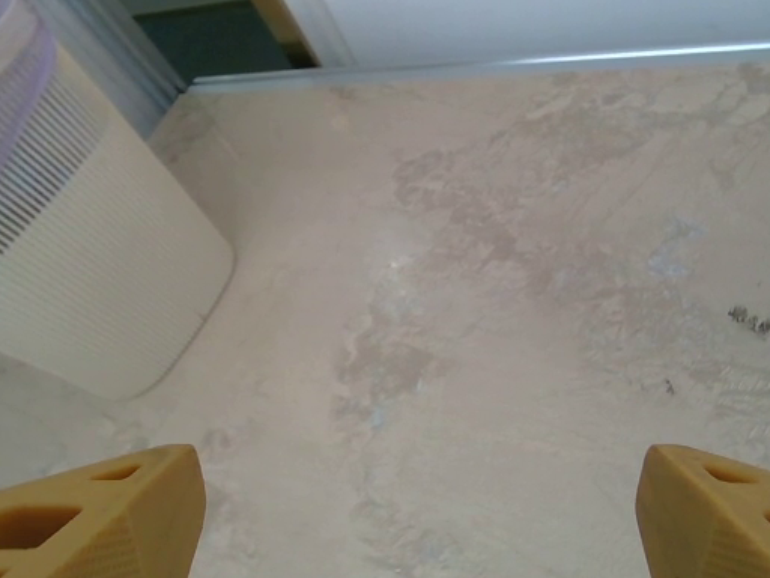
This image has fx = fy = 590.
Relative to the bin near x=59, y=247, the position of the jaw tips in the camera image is lower.
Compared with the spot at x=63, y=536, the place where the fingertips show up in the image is higher.
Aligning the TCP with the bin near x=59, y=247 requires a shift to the left.
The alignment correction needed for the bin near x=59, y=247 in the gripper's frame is 27.4 centimetres left and 12.0 centimetres down.
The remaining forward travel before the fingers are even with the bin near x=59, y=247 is 32.8 centimetres.
